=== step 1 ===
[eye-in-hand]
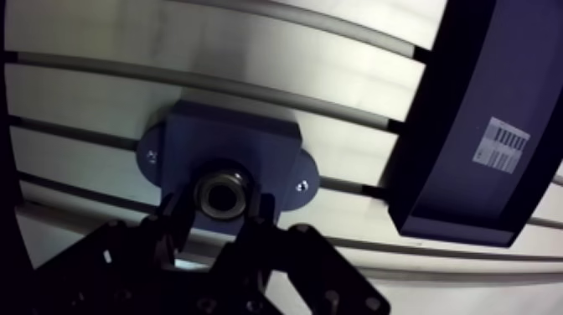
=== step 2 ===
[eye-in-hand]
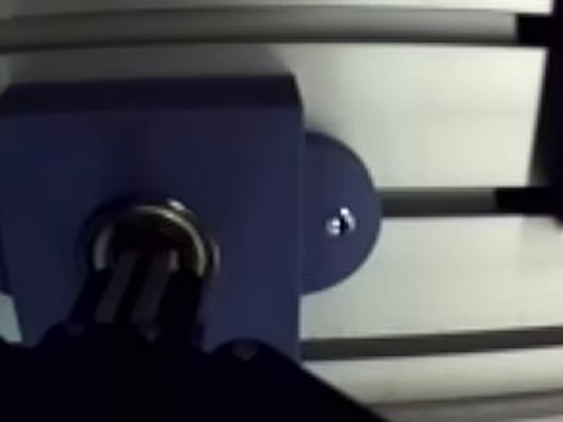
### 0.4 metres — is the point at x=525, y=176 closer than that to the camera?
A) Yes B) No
A

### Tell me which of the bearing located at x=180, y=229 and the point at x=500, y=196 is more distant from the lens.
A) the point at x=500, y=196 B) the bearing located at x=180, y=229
A

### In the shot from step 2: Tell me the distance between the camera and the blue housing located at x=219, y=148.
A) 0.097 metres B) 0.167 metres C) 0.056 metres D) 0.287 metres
B

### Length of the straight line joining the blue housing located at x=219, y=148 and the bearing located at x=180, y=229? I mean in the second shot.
0.021 metres

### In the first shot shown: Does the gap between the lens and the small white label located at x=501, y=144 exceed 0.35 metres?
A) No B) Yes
A

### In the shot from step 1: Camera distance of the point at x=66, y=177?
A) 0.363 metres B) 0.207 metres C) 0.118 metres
B

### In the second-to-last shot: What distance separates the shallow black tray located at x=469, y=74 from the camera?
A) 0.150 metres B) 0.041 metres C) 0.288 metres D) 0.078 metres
A

